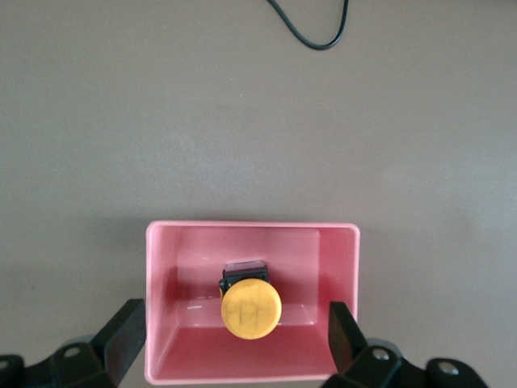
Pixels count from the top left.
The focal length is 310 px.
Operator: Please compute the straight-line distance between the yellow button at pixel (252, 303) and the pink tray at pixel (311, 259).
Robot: 10.3cm.
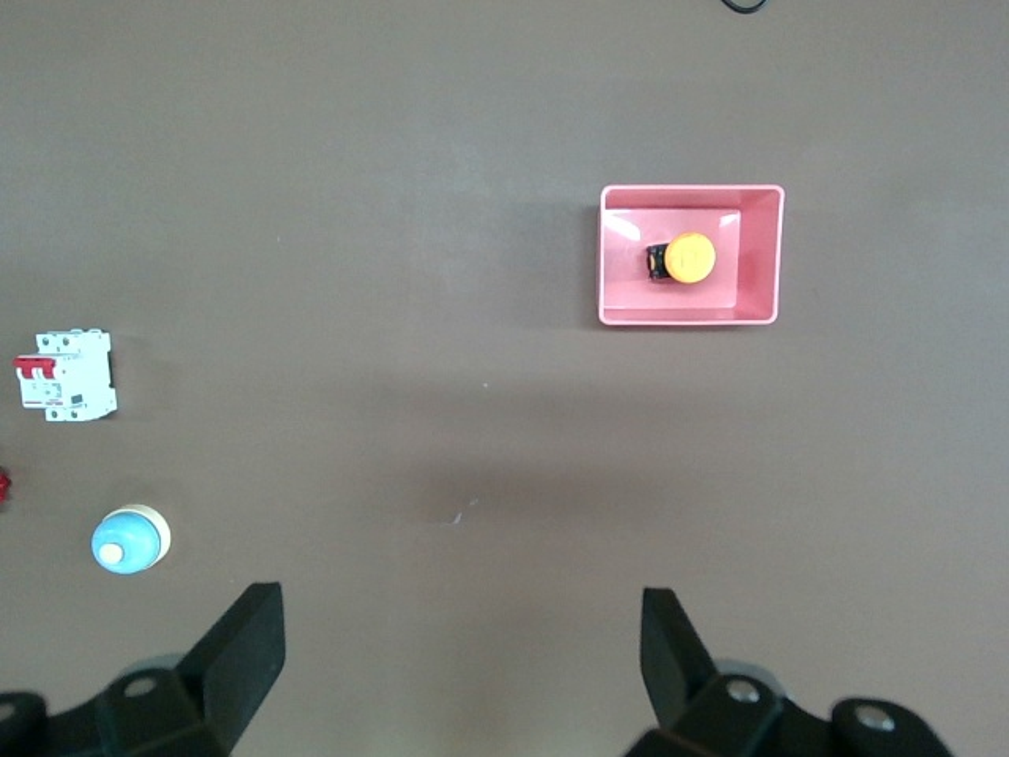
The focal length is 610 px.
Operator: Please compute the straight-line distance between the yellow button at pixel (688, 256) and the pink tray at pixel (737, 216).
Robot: 11.2cm.
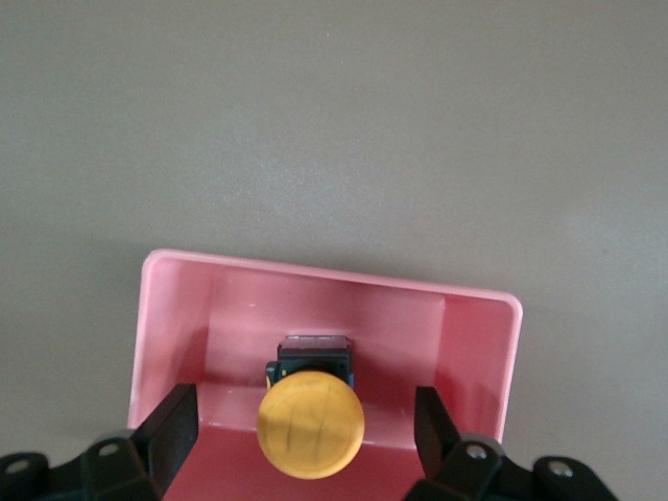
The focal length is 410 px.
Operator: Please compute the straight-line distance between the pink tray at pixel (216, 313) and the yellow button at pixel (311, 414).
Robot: 10.0cm.
